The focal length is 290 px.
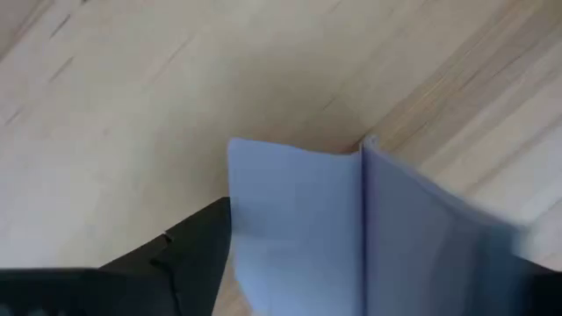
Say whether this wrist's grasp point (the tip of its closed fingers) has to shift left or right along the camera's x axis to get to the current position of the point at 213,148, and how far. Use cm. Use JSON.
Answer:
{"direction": "left", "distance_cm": 3.5}

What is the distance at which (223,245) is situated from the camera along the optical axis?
9.2 cm

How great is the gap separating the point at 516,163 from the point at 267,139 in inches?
4.02

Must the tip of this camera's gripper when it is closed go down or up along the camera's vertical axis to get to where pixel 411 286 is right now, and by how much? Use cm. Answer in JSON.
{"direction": "down", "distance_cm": 1.8}

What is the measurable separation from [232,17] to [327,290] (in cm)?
11.1

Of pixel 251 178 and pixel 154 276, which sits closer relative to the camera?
pixel 154 276

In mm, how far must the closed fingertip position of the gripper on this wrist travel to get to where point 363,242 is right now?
27

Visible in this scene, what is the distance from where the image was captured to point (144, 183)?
0.353 feet

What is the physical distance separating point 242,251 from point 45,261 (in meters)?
0.079

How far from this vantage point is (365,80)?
10.3 centimetres

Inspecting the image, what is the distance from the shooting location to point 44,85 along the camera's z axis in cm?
9.7

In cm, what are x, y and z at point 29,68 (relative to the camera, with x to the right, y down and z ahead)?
(-8.4, -3.1, 9.5)

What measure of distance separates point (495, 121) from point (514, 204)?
1.51 inches

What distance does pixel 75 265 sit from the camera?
0.373ft

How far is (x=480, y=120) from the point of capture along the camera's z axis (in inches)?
4.31

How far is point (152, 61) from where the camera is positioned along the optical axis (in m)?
0.097

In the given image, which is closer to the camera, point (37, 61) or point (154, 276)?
point (154, 276)

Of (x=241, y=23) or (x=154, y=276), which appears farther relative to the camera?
(x=241, y=23)

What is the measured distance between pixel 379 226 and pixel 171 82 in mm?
89

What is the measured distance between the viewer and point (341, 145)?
10.8 centimetres

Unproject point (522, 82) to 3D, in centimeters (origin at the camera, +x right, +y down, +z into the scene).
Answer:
(9.3, -2.9, 10.7)

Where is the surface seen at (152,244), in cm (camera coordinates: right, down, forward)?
(-3.0, 2.1, 6.8)

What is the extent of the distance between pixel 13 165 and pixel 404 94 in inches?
5.75

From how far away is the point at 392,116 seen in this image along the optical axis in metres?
0.107

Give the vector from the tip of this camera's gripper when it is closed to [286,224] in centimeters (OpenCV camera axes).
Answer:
(-0.7, 0.7, 0.1)
